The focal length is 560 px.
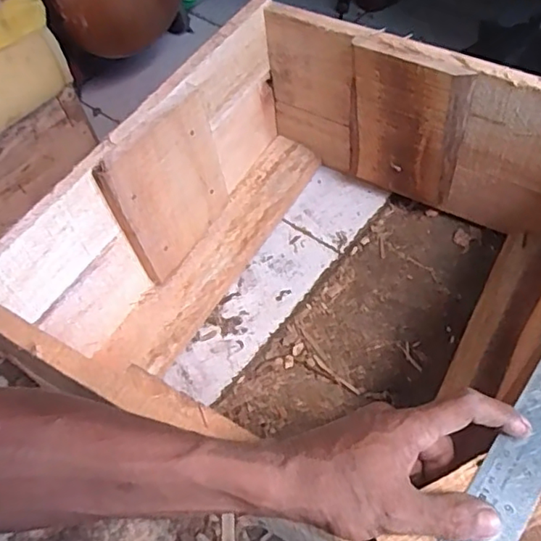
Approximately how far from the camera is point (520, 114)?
0.59 metres

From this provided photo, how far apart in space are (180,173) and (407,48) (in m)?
0.29

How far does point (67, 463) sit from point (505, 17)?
40.81 inches

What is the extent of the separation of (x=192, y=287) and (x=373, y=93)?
0.33 metres

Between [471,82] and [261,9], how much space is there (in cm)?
26.7

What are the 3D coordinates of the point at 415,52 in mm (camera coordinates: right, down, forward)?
(163, -243, 596)

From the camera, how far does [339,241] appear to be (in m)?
0.77

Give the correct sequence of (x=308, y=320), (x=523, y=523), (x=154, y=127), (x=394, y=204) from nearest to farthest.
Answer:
1. (x=523, y=523)
2. (x=154, y=127)
3. (x=308, y=320)
4. (x=394, y=204)

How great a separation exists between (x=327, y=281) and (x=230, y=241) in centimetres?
13.8

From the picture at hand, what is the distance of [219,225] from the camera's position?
29.98 inches

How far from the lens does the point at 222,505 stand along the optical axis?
13.11 inches

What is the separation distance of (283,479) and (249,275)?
1.450 feet

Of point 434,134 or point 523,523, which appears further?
point 434,134

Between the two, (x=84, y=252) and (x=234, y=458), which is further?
(x=84, y=252)

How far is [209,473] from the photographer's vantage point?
32.7cm

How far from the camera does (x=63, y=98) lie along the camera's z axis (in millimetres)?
742

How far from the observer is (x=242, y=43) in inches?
25.98

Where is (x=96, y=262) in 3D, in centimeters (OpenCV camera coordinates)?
(-17.9, -1.1, 61.3)

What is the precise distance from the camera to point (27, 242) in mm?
524

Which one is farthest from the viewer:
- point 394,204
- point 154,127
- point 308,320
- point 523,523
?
point 394,204

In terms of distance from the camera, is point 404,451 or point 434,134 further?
point 434,134

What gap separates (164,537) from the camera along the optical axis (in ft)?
2.00

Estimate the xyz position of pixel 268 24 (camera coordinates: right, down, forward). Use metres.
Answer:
(0.001, -0.306, 0.680)
